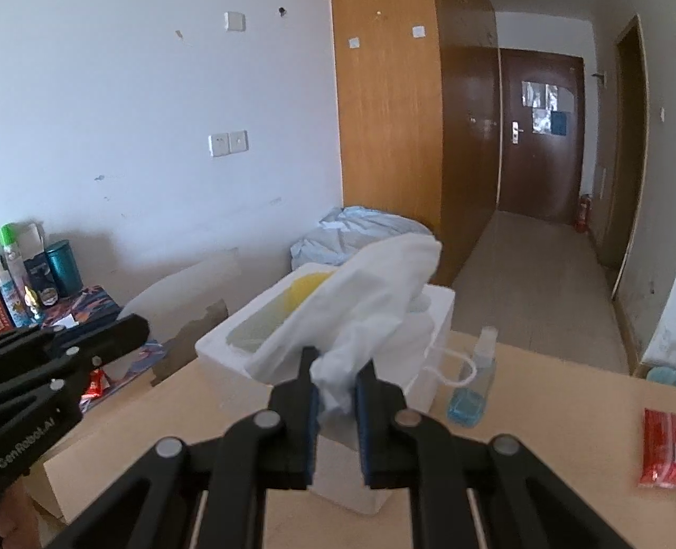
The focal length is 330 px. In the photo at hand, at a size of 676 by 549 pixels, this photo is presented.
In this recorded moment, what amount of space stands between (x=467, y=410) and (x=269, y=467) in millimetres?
325

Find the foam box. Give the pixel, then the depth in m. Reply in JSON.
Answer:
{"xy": [216, 344], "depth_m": 0.246}

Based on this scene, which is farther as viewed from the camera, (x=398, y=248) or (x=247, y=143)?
(x=247, y=143)

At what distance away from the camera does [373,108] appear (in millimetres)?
1482

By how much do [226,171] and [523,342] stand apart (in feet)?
5.343

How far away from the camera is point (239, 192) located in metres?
1.219

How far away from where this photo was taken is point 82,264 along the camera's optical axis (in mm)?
747

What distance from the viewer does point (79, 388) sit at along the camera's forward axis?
0.097 meters

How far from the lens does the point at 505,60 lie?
8.835 feet

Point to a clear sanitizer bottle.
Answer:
(472, 384)

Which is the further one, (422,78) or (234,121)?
(422,78)

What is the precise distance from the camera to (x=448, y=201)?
5.303 feet

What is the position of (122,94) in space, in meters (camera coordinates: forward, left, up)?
(0.715, 0.661, 0.554)

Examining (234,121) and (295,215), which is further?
(295,215)

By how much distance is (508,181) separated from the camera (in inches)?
130.28

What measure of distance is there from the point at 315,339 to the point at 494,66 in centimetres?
350.1

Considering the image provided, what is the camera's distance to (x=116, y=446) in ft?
0.973

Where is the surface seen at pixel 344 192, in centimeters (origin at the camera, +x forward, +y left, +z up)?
(180.2, -3.5, 46.3)

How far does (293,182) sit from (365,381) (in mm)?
1455
